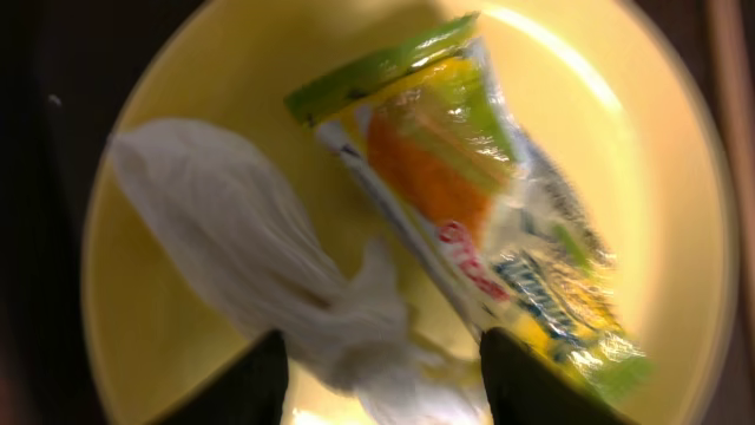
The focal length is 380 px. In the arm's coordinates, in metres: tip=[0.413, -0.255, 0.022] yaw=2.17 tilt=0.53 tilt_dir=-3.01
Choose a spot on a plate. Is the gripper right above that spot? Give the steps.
Plate: at (602, 92)
Going straight down, the gripper lands at: (372, 343)
Error right in the picture ≈ 0.079 m
Error up in the picture ≈ 0.075 m
Picture right, in the arm's axes = (cos(yaw), sin(yaw)) = (cos(2.17), sin(2.17)) = (-0.564, 0.826)
Picture up, in the arm's axes = (-sin(yaw), cos(yaw)) = (-0.826, -0.564)
Move = error right × picture right + error up × picture up = 0.079 × (-0.564, 0.826) + 0.075 × (-0.826, -0.564) = (-0.107, 0.023) m
Goal = tip + move = (0.413, -0.255) + (-0.107, 0.023) = (0.306, -0.232) m
Distance to move = √((-0.107)² + 0.023²) = 0.109 m
Lined up (within 0.02 m)? 0.109 ≥ 0.02, so no
